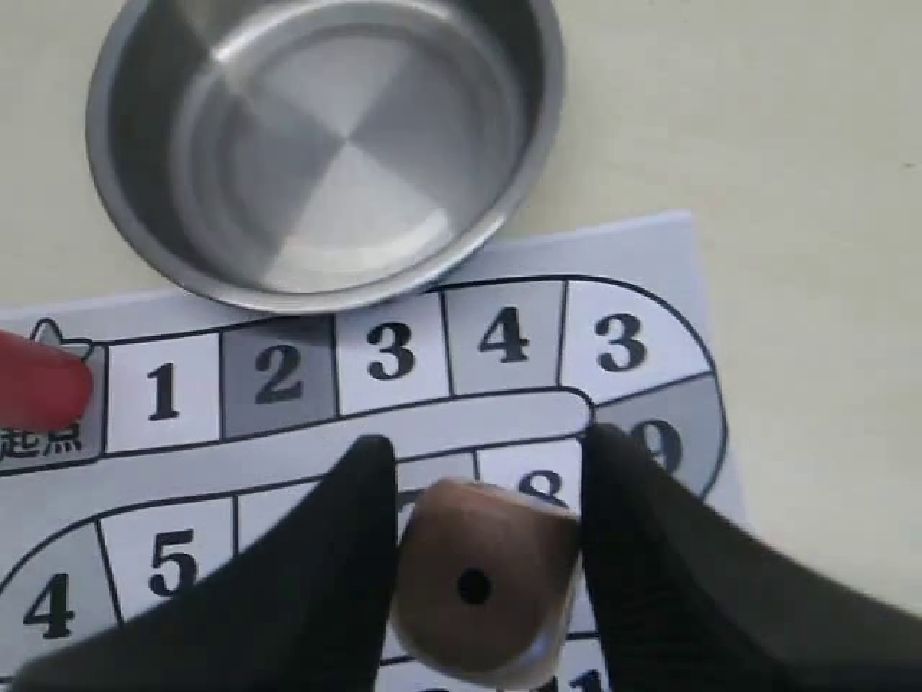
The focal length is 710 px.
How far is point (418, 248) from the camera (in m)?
0.293
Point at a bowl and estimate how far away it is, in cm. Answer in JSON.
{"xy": [303, 157], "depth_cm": 31.0}
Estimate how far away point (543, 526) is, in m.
0.110
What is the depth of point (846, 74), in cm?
29.9
